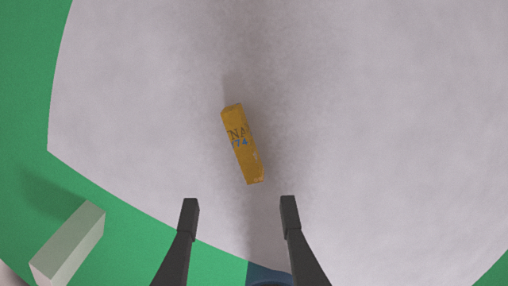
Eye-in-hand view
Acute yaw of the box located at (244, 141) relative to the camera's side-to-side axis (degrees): 72
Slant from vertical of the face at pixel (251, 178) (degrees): 90
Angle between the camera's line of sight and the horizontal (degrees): 67
